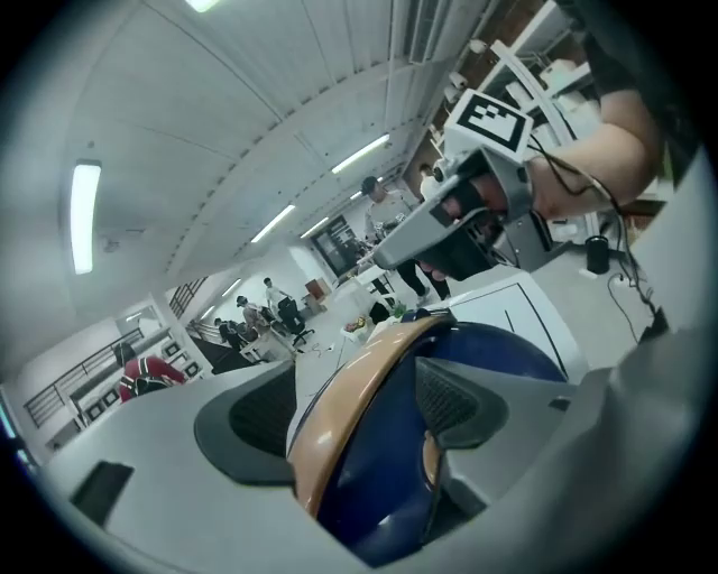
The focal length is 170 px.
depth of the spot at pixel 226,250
3.431 metres
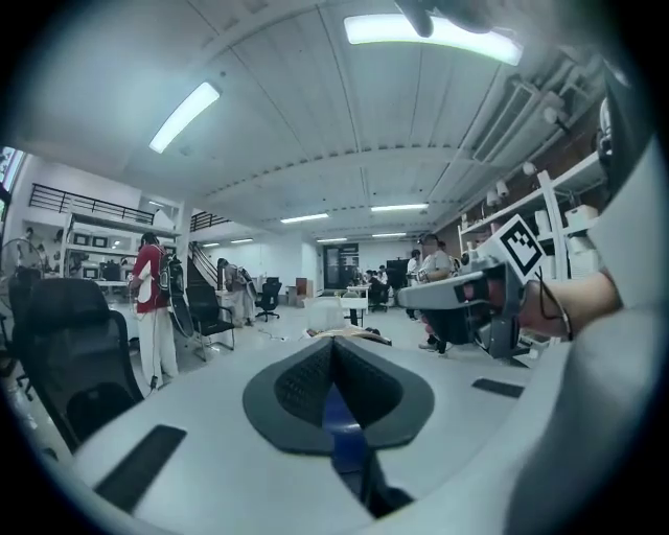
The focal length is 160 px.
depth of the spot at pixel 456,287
0.145 metres
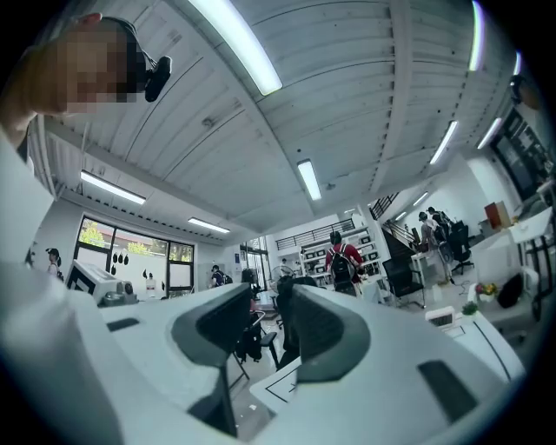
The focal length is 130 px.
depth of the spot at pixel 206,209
2.751 metres
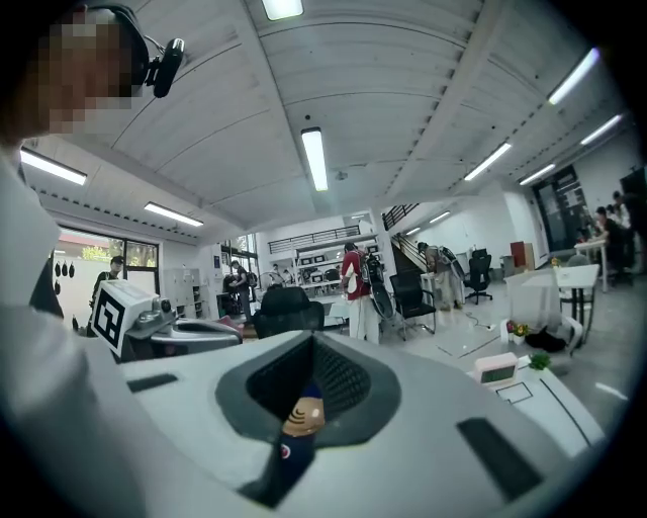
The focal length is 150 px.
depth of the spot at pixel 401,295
2.196 metres
